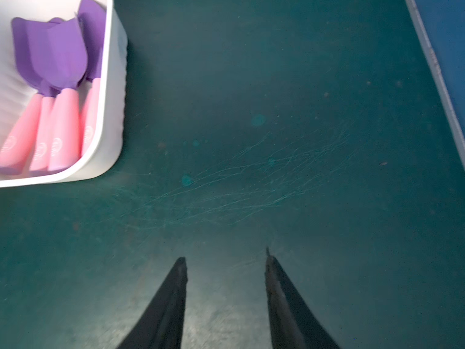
the white plastic tub near column 116, row 78 distance from fingertips: 25.2 cm
